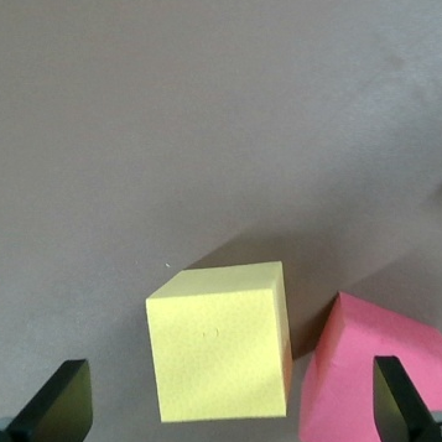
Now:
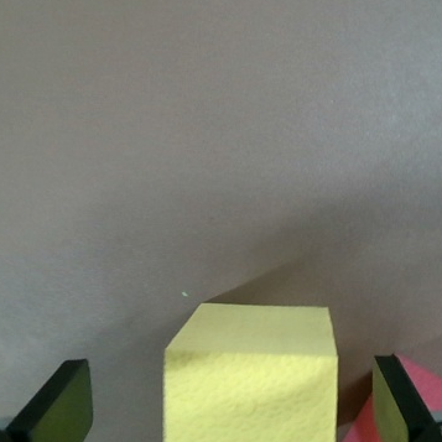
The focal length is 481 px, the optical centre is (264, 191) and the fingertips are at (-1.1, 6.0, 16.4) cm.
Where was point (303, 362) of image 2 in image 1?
[247, 295]
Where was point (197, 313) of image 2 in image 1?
[175, 277]
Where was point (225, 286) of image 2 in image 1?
[199, 255]
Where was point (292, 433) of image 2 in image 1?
[247, 350]
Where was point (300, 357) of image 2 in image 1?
[244, 292]
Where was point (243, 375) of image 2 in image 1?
[205, 311]
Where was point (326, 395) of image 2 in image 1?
[267, 318]
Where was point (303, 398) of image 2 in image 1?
[251, 322]
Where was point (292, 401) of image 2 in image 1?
[244, 326]
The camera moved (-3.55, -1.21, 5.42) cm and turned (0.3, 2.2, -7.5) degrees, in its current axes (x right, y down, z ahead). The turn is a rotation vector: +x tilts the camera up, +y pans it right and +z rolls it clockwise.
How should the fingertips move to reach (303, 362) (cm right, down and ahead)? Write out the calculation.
Same point in image 1: (247, 295)
Lens distortion: small
Without the rotation = (247, 295) rotated by (-0.3, -2.2, 7.5) degrees = (215, 294)
Disparity in x = 215 - 303 = -88 px
Pixels from centre = 215 - 264 = -49 px
Depth = (focal length × move right - pixels from centre × move ahead) / disparity = (481 × (-3.55) - (-49) × 5.42) / (-88) = (-1707.55 - (-265.58)) / (-88) = -1441.97 / (-88) = 16.4 cm
Right of the camera = (x - centre x) × depth / focal length = (303 - 264) × 16.4 / 481 = 1.3 cm
Down from the camera = (y - centre y) × depth / focal length = (362 - 191) × 16.4 / 481 = 5.8 cm
Offset = (right, down, depth) - fingertips = (1.3, 5.8, 16.4) - (-1.1, 6.0, 16.4) = (2.4, -0.2, 0.0) cm
Between the fingers? maybe
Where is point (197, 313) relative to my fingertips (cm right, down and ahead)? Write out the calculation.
Same point in image 1: (175, 277)
Lens distortion: small
Without the rotation = (175, 277) rotated by (-0.3, -2.2, 7.5) degrees = (145, 267)
Disparity in x = 145 - 197 = -52 px
Pixels from centre = 145 - 264 = -119 px
Depth = (focal length × move right - pixels from centre × move ahead) / disparity = (481 × (-3.55) - (-119) × 5.42) / (-52) = (-1707.55 - (-644.98)) / (-52) = -1062.57 / (-52) = 20.4 cm
Right of the camera = (x - centre x) × depth / focal length = (197 - 264) × 20.4 / 481 = -2.8 cm
Down from the camera = (y - centre y) × depth / focal length = (313 - 191) × 20.4 / 481 = 5.2 cm
Offset = (right, down, depth) - fingertips = (-2.8, 5.2, 20.4) - (-1.1, 6.0, 16.4) = (-1.7, -0.8, 4.0) cm
Between the fingers? no
